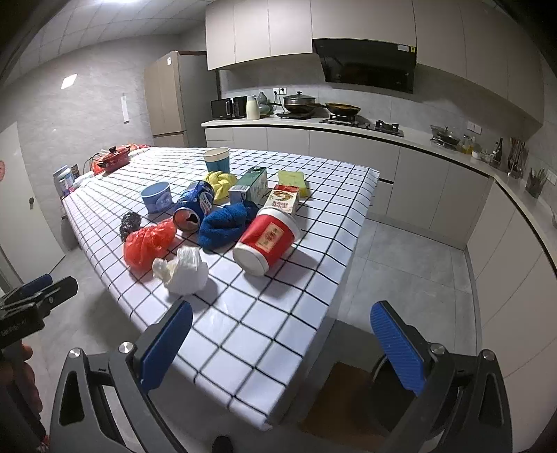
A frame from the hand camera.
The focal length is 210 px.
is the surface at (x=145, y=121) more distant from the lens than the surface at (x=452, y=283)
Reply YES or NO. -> YES
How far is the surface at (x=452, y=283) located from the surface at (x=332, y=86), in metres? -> 2.07
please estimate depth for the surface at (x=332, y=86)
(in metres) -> 1.68
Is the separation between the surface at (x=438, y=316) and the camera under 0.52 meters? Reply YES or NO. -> NO
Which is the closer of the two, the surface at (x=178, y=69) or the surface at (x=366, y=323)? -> surface at (x=366, y=323)
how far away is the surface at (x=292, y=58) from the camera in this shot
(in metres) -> 1.57
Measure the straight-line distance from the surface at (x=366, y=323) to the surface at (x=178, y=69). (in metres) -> 2.86
